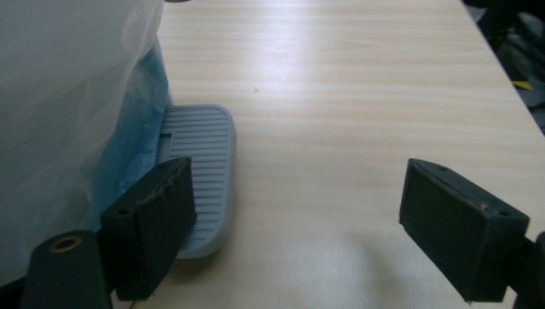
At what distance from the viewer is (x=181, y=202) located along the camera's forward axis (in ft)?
0.263

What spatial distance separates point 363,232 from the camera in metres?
0.123

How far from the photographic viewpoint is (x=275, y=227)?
0.127 m

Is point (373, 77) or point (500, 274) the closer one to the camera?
point (500, 274)

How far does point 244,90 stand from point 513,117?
0.156 metres

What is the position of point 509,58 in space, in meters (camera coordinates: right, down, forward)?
(0.869, -0.349, 1.015)

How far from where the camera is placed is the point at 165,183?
0.073 m

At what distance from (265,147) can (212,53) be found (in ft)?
0.317

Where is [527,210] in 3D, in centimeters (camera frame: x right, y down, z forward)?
(11.5, 2.5, 12.5)

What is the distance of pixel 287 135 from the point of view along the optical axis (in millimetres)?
157

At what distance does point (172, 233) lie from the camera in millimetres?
75

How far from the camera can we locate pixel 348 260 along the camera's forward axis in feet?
0.382

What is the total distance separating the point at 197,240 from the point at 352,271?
2.53 inches

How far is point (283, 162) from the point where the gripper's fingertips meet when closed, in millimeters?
34

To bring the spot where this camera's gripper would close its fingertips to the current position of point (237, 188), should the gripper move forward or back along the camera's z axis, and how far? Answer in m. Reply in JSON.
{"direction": "forward", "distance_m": 0.027}

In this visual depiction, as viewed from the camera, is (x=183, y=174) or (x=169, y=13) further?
(x=169, y=13)

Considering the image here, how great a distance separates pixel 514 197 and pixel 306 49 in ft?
0.487

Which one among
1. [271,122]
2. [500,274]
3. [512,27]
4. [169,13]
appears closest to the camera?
[500,274]

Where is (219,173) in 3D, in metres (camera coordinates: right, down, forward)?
(-0.023, 0.008, 0.122)

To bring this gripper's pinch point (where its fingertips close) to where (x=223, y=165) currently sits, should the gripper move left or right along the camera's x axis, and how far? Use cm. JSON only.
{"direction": "left", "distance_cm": 3.1}

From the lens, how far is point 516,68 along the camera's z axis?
1007 mm

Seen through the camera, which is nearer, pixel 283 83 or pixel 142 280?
pixel 142 280

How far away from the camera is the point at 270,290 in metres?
0.112

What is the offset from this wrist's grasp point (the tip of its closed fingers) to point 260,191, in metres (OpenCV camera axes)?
(-0.015, 0.012, 0.025)

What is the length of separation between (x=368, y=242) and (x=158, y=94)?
0.114 meters

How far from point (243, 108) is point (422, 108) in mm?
106

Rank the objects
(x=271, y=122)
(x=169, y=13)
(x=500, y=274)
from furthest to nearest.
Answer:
(x=169, y=13), (x=271, y=122), (x=500, y=274)
